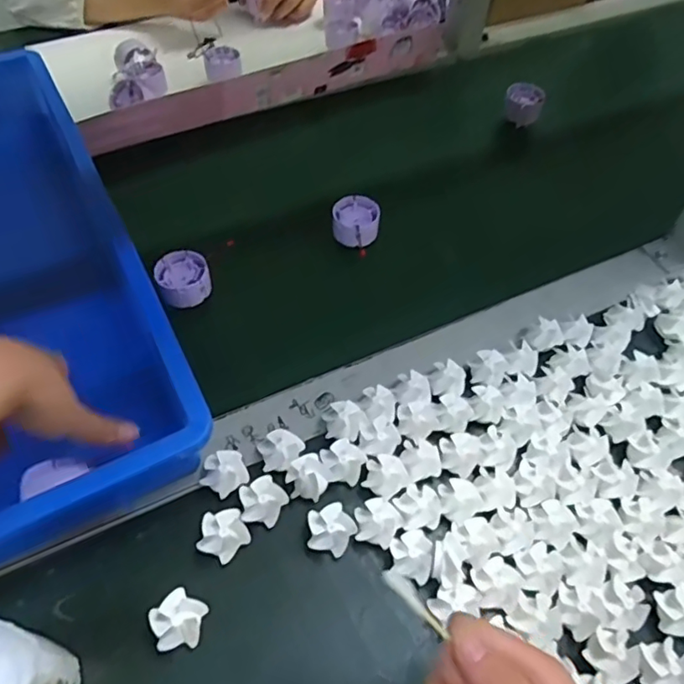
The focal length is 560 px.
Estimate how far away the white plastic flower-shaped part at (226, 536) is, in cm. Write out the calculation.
Opposite edges: (223, 510), (223, 565)
Physical size: about 3.9 cm
Size in the image = 565 - 510 = 55 px
Distance from the camera = focal length * physical size / size in the image = 560 * 3.9 / 55 = 39.7 cm
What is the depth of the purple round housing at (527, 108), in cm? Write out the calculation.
Opposite edges: (525, 82), (525, 127)
Physical size: about 5.6 cm
Size in the image = 127 - 82 = 45 px
Distance from the camera = focal length * physical size / size in the image = 560 * 5.6 / 45 = 69.7 cm
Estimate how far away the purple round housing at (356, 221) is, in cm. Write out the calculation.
Opposite edges: (355, 194), (355, 248)
Physical size: about 5.3 cm
Size in the image = 248 - 194 = 54 px
Distance from the camera = focal length * physical size / size in the image = 560 * 5.3 / 54 = 55.0 cm
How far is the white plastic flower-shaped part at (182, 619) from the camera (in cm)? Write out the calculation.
Opposite edges: (178, 587), (178, 647)
Physical size: about 3.8 cm
Size in the image = 647 - 587 = 60 px
Distance from the camera = focal length * physical size / size in the image = 560 * 3.8 / 60 = 35.5 cm
